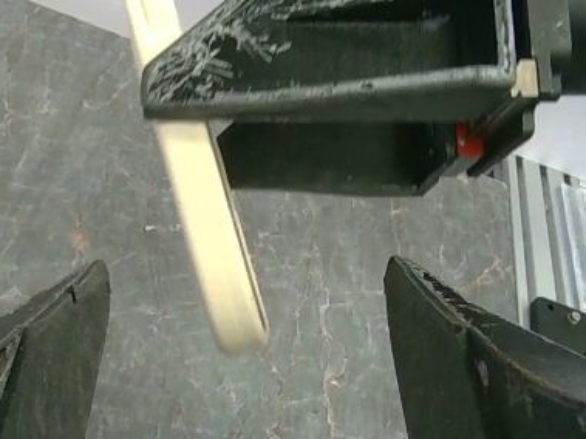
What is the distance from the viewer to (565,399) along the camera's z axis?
0.07 meters

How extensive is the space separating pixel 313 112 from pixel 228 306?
0.05 meters

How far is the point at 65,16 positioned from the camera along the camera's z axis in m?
0.63

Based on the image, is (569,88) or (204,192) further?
(569,88)

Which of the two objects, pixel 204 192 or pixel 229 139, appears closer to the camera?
pixel 204 192

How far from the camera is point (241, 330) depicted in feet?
0.47

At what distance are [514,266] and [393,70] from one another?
494mm

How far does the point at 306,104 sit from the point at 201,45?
2.9 cm

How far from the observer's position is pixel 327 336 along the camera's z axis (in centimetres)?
47.2

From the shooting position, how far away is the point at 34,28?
0.60 metres

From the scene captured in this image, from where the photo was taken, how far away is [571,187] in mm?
700

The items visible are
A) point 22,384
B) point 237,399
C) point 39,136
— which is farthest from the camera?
point 39,136

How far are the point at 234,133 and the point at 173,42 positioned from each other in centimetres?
7.7

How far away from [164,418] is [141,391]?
2.3 centimetres

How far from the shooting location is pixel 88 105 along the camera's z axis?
551mm

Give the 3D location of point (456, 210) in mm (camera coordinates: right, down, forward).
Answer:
(163, -9, 616)

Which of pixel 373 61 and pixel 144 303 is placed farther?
pixel 144 303

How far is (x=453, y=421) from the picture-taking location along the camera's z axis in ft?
0.34

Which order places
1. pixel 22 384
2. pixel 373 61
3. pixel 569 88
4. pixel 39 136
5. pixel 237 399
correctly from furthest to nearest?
pixel 39 136 → pixel 237 399 → pixel 569 88 → pixel 373 61 → pixel 22 384

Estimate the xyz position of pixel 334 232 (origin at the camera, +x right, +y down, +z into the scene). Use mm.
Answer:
(36, 11, 546)

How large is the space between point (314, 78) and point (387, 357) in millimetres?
371

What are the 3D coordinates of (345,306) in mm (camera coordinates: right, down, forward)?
(42, 70, 496)

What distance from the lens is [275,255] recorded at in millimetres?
507
